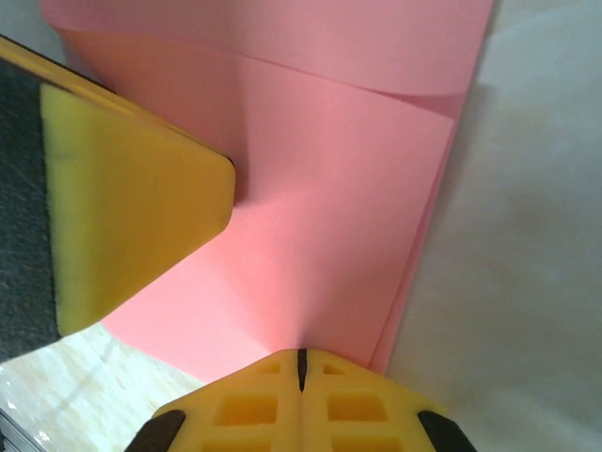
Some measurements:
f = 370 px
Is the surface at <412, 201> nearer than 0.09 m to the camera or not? Yes
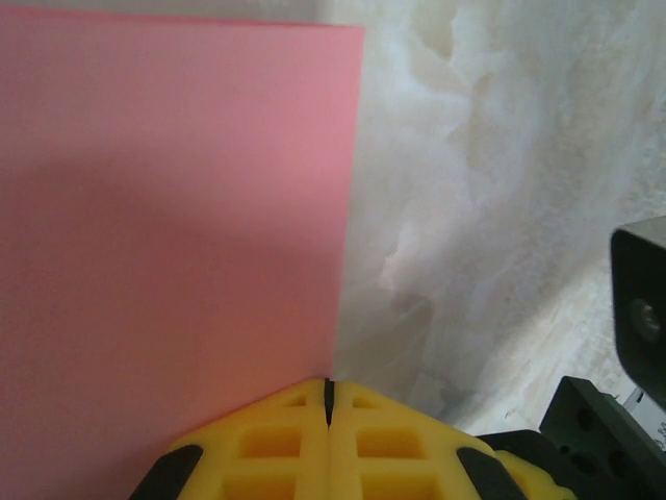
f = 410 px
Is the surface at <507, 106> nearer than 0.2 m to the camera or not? Yes
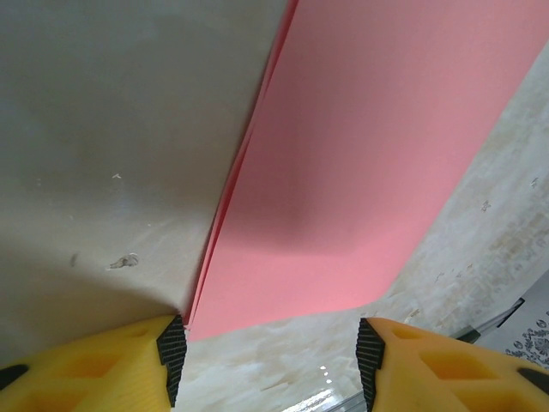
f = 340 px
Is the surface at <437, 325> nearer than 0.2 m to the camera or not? No
